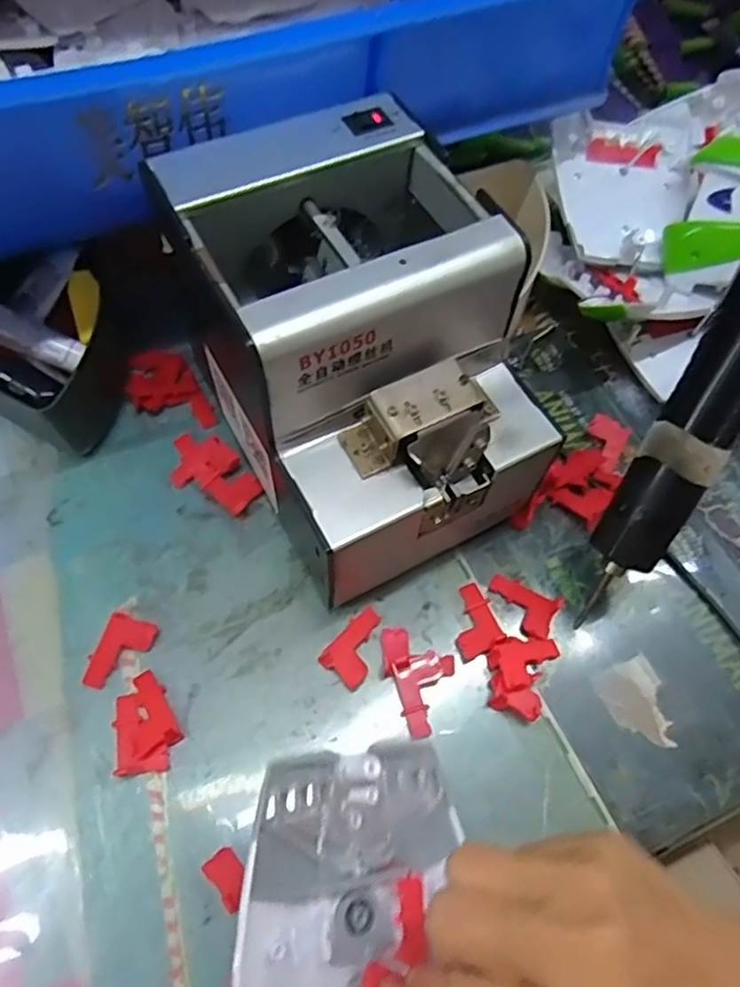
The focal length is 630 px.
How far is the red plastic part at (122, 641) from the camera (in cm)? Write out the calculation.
Edge pixels: (133, 616), (95, 689)
Actual size ~ 4.0 cm
Apparent size = sqrt((133 - 95)**2 + (689 - 616)**2) = 82 px
Depth = focal length * actual size / apparent size = 630 * 4.0 / 82 = 30.7 cm
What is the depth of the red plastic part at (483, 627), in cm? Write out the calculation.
Edge pixels: (460, 587), (492, 647)
Actual size ~ 3.5 cm
Apparent size = sqrt((492 - 460)**2 + (647 - 587)**2) = 68 px
Depth = focal length * actual size / apparent size = 630 * 3.5 / 68 = 32.4 cm
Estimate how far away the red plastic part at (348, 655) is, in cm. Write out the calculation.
Edge pixels: (375, 612), (324, 668)
Actual size ~ 3.9 cm
Apparent size = sqrt((375 - 324)**2 + (668 - 612)**2) = 76 px
Depth = focal length * actual size / apparent size = 630 * 3.9 / 76 = 32.3 cm
